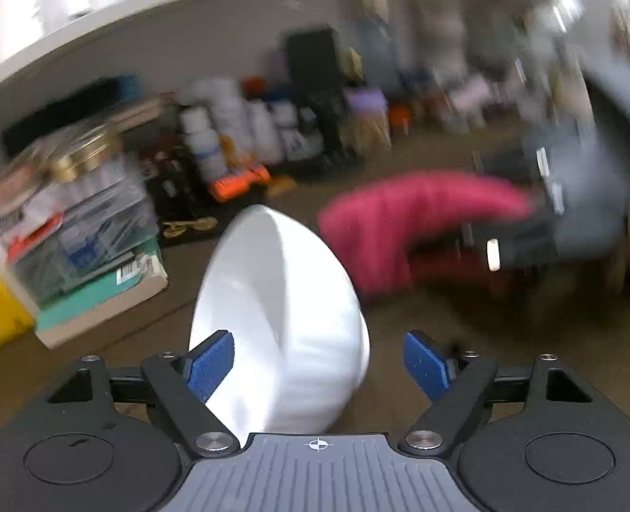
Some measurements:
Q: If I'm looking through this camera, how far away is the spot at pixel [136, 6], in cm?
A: 20.0 cm
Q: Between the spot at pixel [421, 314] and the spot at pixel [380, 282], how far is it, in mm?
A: 37 mm
